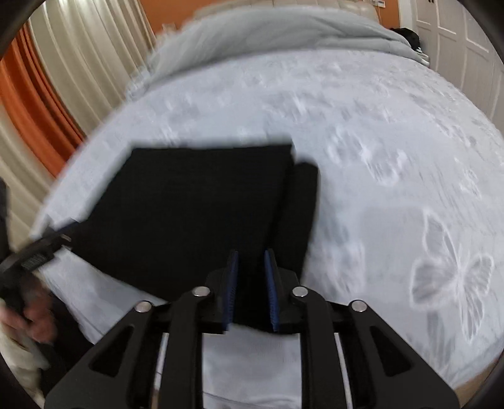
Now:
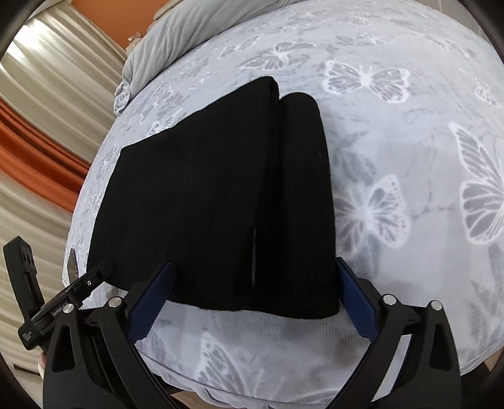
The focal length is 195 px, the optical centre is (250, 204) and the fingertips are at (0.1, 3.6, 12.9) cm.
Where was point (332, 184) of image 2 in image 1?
[310, 236]
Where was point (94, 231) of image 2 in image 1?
[81, 212]
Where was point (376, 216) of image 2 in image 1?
[339, 271]
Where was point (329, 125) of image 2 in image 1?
[324, 191]
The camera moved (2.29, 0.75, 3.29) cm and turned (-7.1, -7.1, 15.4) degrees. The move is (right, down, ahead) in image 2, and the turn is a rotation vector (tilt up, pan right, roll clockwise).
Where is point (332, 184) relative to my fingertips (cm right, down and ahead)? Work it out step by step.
In image 1: (310, 236)
Lens distortion: small
With the camera's turn undone = (310, 236) rotated by (7.1, 7.1, -15.4) degrees = (340, 192)
Parallax in x = 340 − 332 = 8 px, too small to triangulate
Estimated depth ≈ 13.5 cm
Right of the camera ≈ 6.1 cm
Down from the camera ≈ -1.5 cm
Offset = (right, down, depth) − fingertips = (6.1, -1.5, 13.5) − (0.1, 3.6, 12.9) = (6.0, -5.1, 0.6) cm
Between the fingers? no
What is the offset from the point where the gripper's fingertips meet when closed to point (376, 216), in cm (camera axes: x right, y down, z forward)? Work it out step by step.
In image 1: (339, 271)
Lens distortion: too large to triangulate
Estimated depth ≈ 11.0 cm
Right of the camera ≈ 8.4 cm
Down from the camera ≈ 0.8 cm
Offset = (right, down, depth) − fingertips = (8.4, 0.8, 11.0) − (0.1, 3.6, 12.9) = (8.3, -2.8, -1.9) cm
Between the fingers? no
